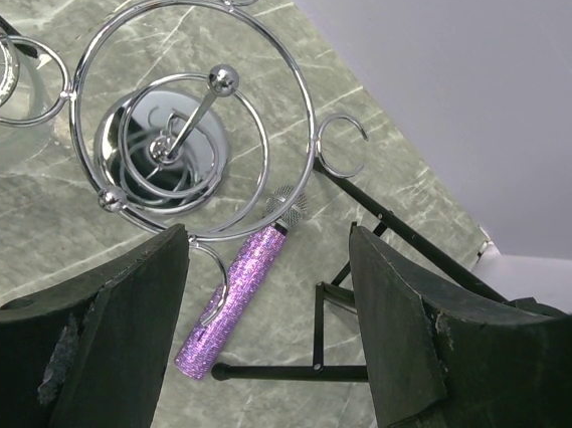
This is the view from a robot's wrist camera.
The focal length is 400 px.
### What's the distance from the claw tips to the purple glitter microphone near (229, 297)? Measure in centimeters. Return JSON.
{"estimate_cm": 32}

